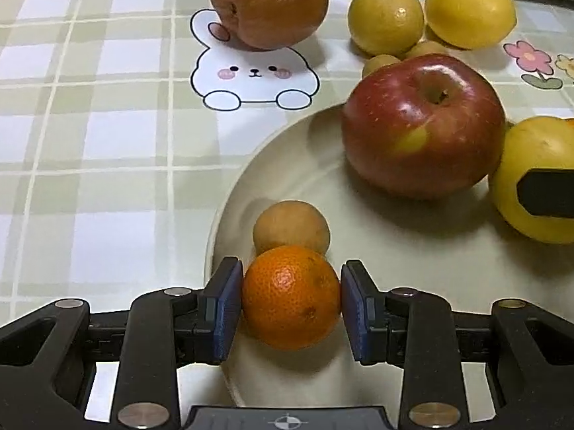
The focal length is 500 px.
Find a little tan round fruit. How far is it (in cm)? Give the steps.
Location: (291, 227)
Edge pixels: (253, 227), (328, 228)
Size in pixels = √((328 − 253)² + (228 − 227)²) = 75 px
True size ≈ 2.7 cm
Depth = focal length × true size / size in pixels = 500 × 2.7 / 75 = 18.0 cm
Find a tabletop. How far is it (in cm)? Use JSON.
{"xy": [0, 129], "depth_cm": 22.4}
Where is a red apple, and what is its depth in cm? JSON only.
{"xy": [423, 125], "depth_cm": 18.1}
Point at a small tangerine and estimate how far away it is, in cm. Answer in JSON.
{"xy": [291, 295], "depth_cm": 14.2}
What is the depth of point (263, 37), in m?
0.268
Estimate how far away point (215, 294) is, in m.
0.119
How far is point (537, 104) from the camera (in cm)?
29.9
